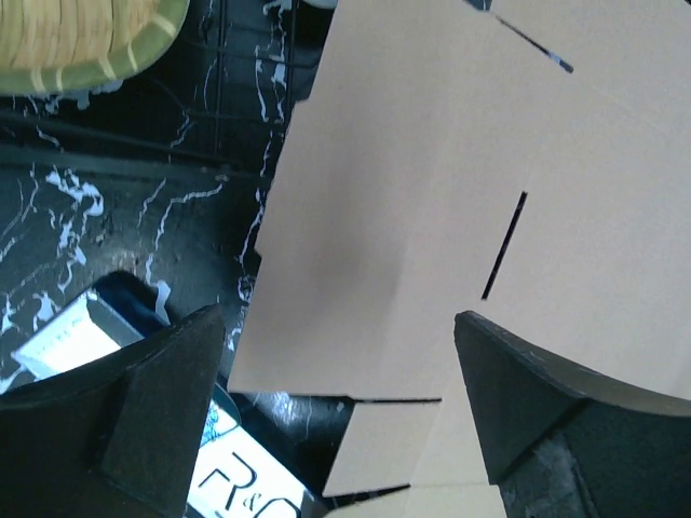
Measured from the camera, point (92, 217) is 23.0 cm away.
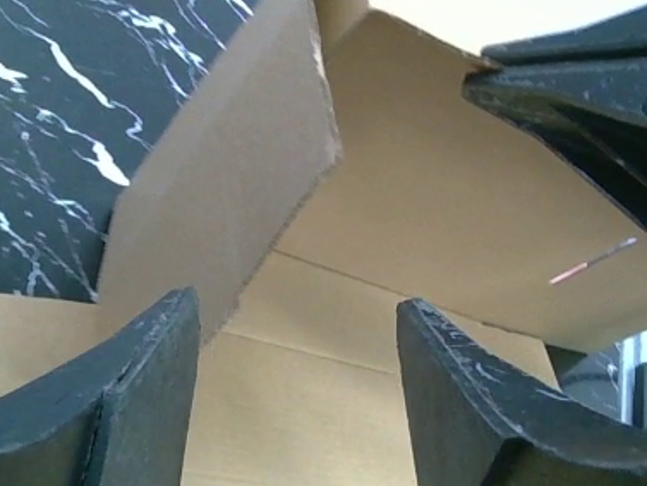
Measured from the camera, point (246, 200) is 19.1 cm away.
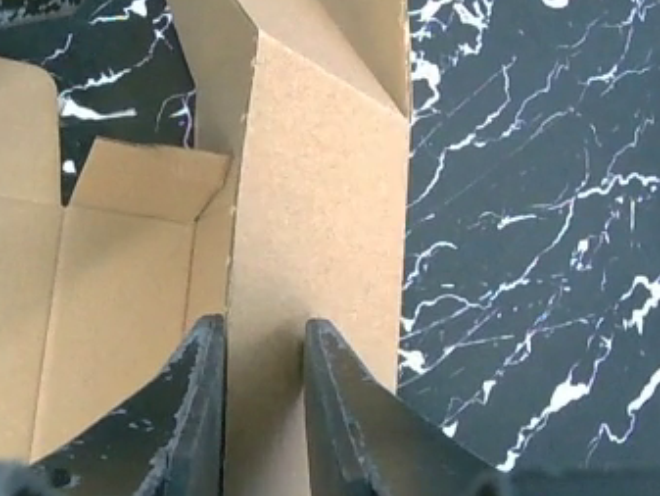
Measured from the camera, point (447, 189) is 41.1 cm away.
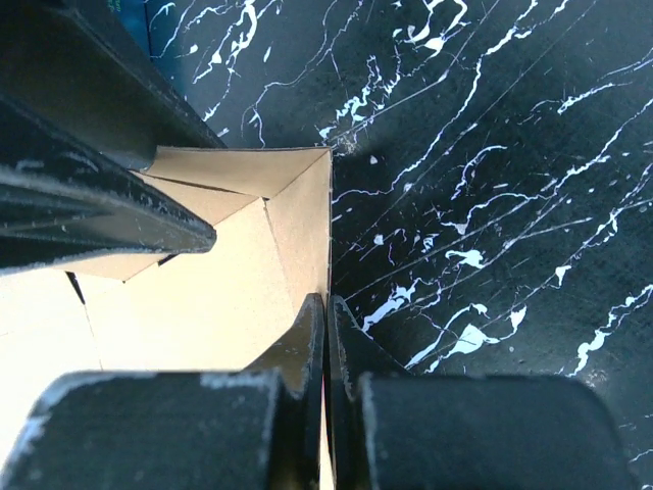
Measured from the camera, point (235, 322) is 25.5 cm away.
